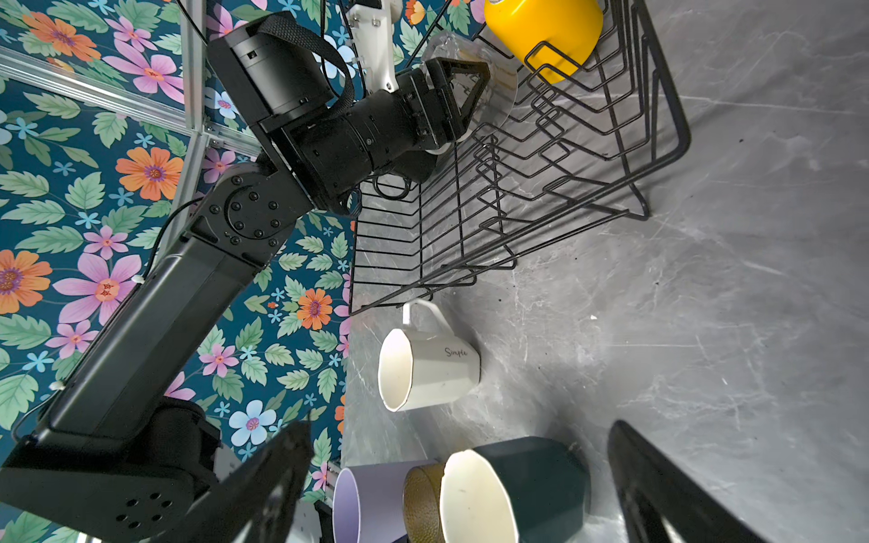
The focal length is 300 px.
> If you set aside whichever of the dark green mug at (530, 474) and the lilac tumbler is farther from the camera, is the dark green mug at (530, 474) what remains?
Yes
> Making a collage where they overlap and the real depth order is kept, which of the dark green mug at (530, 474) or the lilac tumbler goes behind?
The lilac tumbler
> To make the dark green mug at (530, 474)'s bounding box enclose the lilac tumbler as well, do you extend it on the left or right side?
Left
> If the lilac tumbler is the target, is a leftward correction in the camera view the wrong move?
No
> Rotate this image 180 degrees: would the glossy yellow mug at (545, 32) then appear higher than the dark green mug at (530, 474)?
No
